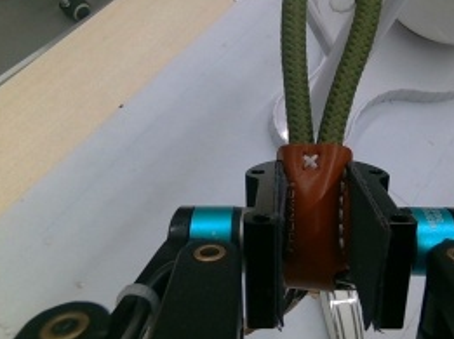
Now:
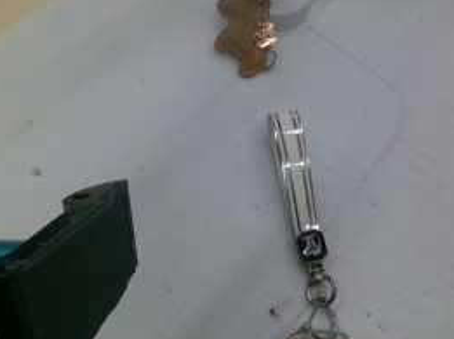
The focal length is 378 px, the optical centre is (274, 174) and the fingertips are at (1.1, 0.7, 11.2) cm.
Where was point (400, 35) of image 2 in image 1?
[435, 162]
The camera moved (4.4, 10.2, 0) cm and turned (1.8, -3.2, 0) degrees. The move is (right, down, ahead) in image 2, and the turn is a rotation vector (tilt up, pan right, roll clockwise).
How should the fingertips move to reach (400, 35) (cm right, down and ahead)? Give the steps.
In image 1: (435, 162)
Lens distortion: small
With the camera's turn undone = (435, 162) rotated by (-1.8, 3.2, 0) degrees = (460, 174)
Shift in y = 174 - 35 = 139 px
Pixels from centre = 174 - 174 = 0 px
Depth = (focal length * move down - pixels from centre * move ahead) / shift = (378 * 10.2 - 0 * 0) / 139 = (3855.6 - 0) / 139 = 3855.6 / 139 = 27.7 cm
Right of the camera = (x - centre x) * depth / focal length = (400 - 274) * 27.7 / 378 = 9.2 cm
Down from the camera = (y - centre y) * depth / focal length = (35 - 174) * 27.7 / 378 = -10.2 cm
From the fingertips = (right, down, depth) - fingertips = (9.2, -10.2, 27.7) - (1.1, 0.7, 11.2) = (8.1, -10.9, 16.5) cm
Between the fingers? no
